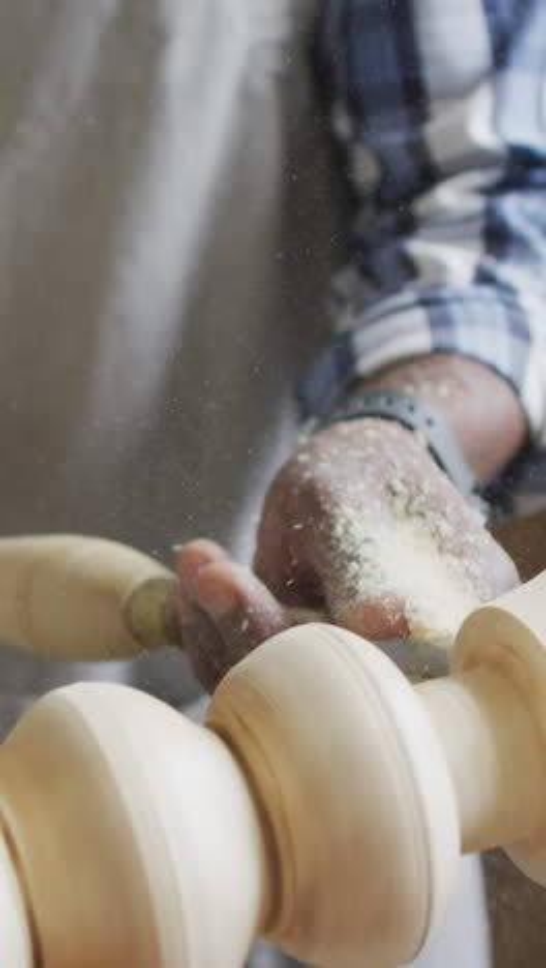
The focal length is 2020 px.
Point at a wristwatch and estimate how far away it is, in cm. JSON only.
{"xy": [420, 425], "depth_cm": 77.4}
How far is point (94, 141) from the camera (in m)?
1.002
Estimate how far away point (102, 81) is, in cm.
102.3
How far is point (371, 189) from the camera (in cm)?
87.1
